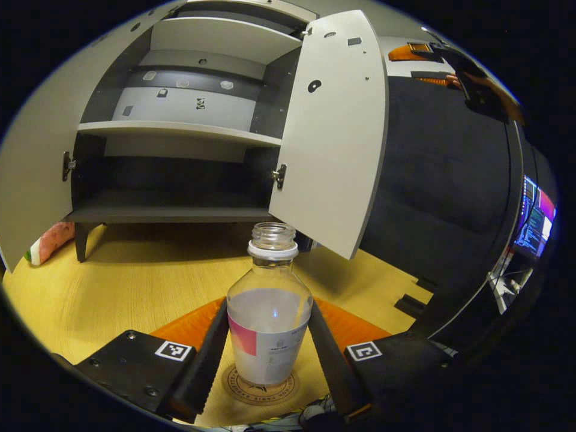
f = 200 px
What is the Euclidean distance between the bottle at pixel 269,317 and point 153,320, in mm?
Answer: 252 millimeters
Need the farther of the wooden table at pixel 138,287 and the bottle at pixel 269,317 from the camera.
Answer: the wooden table
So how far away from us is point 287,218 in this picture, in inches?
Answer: 15.5 inches
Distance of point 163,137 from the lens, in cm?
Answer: 42.9 centimeters
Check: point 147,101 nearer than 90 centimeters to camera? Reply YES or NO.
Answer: YES
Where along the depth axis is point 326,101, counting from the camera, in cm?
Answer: 28.7 centimeters
